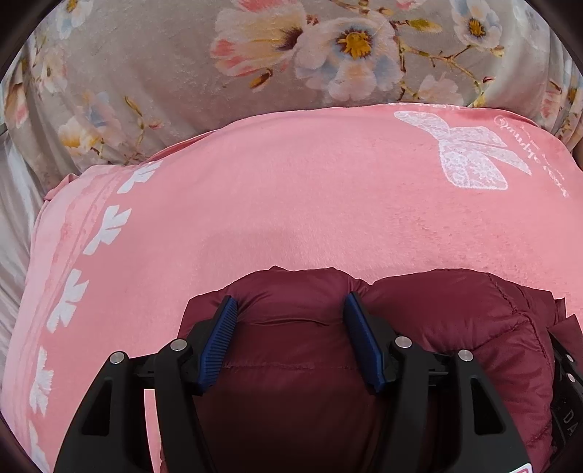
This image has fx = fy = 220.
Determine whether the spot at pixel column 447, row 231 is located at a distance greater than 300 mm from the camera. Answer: No.
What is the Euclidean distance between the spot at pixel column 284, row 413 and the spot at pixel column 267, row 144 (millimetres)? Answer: 332 mm.
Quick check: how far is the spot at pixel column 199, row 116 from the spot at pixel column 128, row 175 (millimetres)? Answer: 208 mm.
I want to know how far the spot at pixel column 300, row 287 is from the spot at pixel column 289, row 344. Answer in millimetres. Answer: 34 mm.
